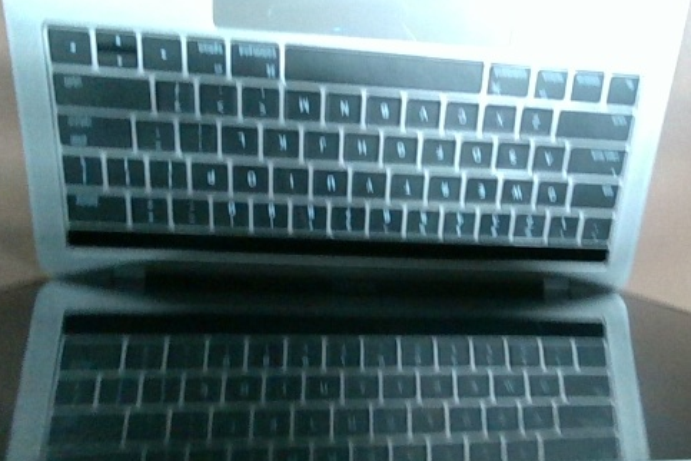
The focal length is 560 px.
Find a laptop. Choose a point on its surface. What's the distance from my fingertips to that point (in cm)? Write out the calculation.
Where the fingertips would meet: pixel (387, 407), depth ≈ 16.4 cm
Laptop: pixel (368, 66), depth ≈ 25.3 cm
Ahead = object depth − fingertip depth = 25.3 − 16.4 = 8.9 cm
Right of the fingertips ≈ -1.4 cm
Down from the fingertips ≈ -12.2 cm
Straight-line distance = √(ahead² + right² + down²) = √(8.9² + (-1.4)² + (-12.2)²) = 15.2 cm
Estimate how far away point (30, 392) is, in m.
0.140
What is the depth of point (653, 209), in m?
0.302
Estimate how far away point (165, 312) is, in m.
0.214
